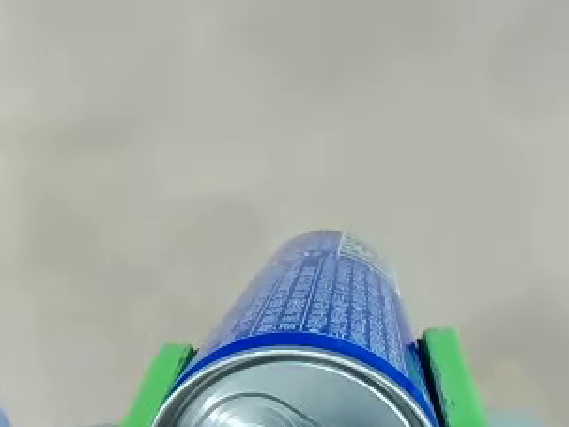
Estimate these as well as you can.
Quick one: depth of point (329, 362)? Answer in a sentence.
The z-distance from the camera to point (329, 362) is 109 millimeters.
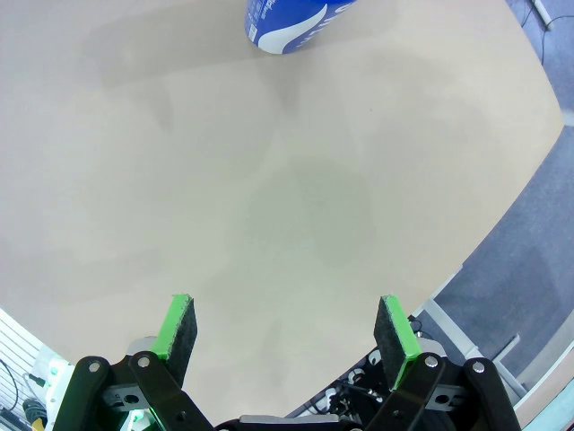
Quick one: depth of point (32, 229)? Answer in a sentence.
The z-distance from the camera to point (32, 229) is 228 millimeters.
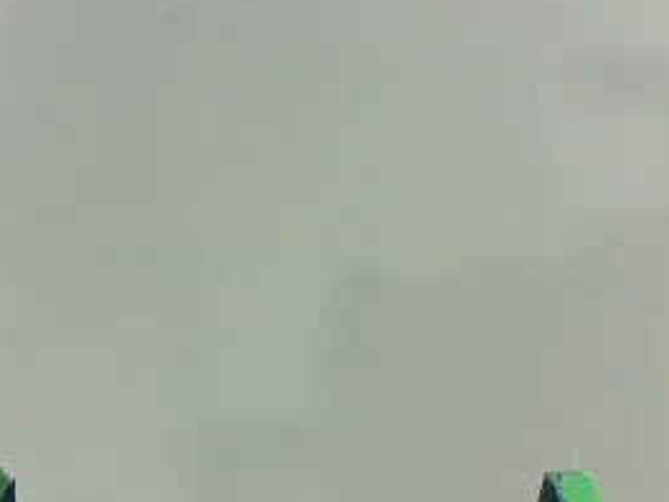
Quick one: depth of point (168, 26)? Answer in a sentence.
The z-distance from the camera to point (168, 26) is 282 millimeters.
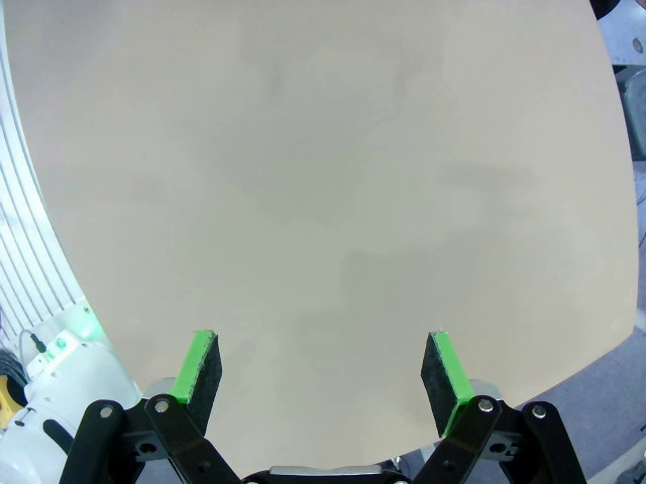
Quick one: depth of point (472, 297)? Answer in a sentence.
The z-distance from the camera to point (472, 297) is 331 millimeters.
